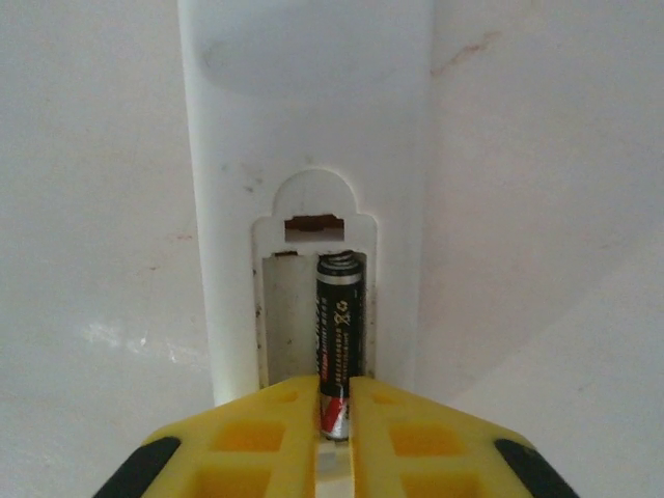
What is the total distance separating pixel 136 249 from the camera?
103 millimetres

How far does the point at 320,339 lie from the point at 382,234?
0.03 meters

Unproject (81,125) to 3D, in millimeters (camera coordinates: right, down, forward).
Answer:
(-58, -29, 95)

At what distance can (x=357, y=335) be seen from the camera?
89 millimetres

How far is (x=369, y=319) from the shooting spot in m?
0.09

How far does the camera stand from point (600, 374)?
0.373 ft

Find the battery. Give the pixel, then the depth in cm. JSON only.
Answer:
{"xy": [339, 322], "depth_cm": 8.8}

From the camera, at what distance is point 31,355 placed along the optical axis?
111 mm

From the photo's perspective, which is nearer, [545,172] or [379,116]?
[379,116]

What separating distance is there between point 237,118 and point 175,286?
49mm

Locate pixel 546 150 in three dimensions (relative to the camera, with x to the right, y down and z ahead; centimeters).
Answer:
(5.2, -2.4, 9.7)

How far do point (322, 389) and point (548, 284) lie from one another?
65 mm

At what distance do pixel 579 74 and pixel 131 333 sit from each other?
12.9 cm

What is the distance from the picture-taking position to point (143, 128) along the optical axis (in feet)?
0.31

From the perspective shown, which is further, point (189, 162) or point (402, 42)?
point (189, 162)

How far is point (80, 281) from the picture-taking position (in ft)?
0.35

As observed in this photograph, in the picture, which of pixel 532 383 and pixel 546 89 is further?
pixel 532 383

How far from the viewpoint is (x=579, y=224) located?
102 mm
